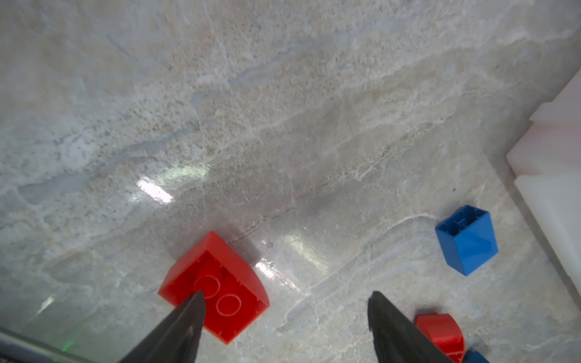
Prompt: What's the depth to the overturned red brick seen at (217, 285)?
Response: 10 centimetres

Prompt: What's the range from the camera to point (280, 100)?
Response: 11 centimetres

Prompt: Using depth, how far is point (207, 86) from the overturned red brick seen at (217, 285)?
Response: 9 centimetres

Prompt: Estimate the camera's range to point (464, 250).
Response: 14 centimetres

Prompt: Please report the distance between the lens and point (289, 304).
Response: 14 centimetres

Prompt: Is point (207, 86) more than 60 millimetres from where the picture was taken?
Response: Yes

